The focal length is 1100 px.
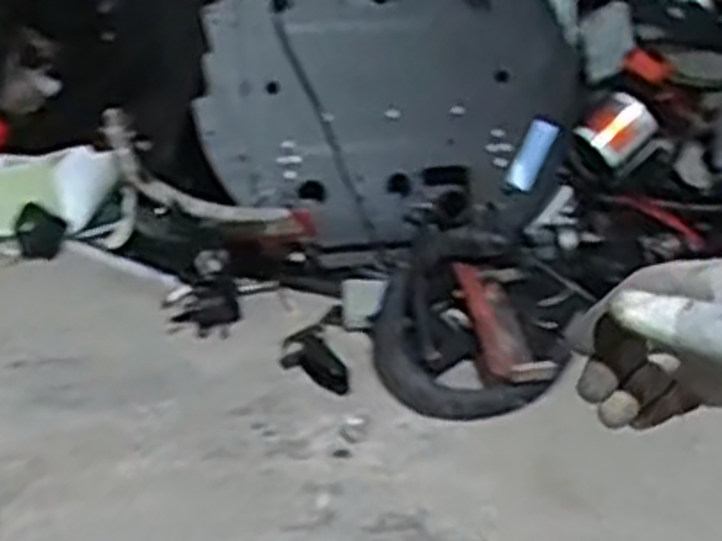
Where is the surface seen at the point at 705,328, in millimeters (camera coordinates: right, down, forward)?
(149, 25, 482)

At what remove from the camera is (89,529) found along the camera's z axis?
4.077ft

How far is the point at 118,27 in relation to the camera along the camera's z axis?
1.647 meters

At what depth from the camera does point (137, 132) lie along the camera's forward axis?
163.9 centimetres

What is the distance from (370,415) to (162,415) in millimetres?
260

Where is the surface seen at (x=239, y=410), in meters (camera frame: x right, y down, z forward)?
(-0.152, 0.173, 1.367)

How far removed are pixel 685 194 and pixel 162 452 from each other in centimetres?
75.5

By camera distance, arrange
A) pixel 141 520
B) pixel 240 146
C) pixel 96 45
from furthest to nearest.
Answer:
pixel 96 45 > pixel 240 146 > pixel 141 520

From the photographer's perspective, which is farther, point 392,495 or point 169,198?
point 169,198

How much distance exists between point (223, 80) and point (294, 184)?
164 millimetres

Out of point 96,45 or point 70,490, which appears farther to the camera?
point 96,45

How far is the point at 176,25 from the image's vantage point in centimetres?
149.2

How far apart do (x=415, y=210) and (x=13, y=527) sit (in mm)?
634

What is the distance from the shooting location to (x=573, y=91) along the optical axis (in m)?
1.438

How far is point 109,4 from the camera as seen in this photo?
1660mm

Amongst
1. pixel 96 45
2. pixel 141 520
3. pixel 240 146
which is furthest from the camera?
pixel 96 45

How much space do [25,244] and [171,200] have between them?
0.309m

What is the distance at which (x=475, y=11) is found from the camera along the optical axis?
1428mm

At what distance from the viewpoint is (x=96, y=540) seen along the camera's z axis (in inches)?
48.49

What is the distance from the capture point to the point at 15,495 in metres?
1.263

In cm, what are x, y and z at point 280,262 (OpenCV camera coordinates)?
(-11.0, -1.1, 149.2)

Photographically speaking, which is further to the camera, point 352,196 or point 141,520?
point 352,196

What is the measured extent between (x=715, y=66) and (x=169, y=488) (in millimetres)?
837
